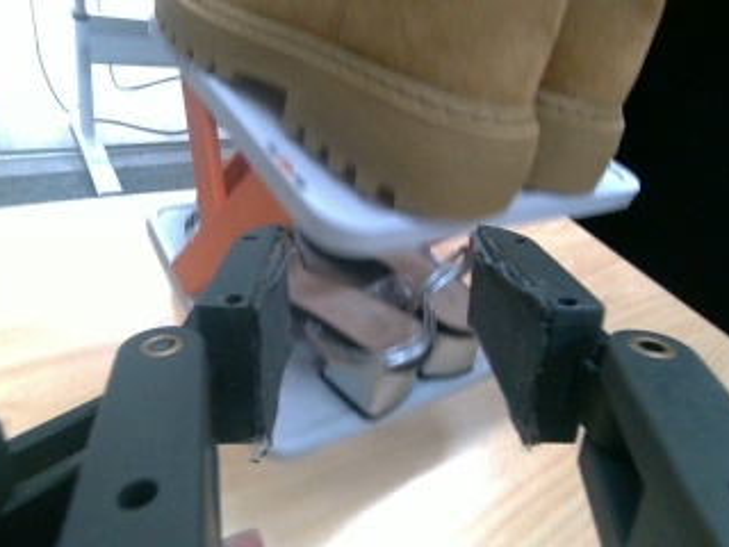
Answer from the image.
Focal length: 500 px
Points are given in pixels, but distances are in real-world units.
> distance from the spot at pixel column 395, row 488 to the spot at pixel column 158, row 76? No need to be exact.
2248 millimetres
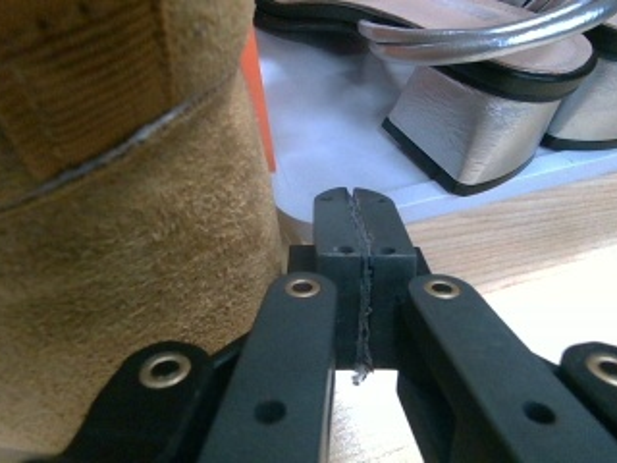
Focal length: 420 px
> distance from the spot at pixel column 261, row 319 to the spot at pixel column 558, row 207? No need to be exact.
164 millimetres
